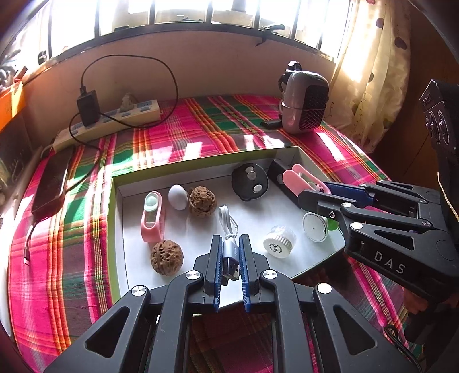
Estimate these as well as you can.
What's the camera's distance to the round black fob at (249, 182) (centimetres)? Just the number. 19.8
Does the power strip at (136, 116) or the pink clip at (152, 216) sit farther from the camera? power strip
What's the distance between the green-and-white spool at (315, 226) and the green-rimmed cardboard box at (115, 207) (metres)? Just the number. 0.203
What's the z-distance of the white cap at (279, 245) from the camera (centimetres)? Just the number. 14.5
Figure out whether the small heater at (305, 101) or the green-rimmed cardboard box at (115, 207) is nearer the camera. green-rimmed cardboard box
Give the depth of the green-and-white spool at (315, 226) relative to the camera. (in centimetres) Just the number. 16.2
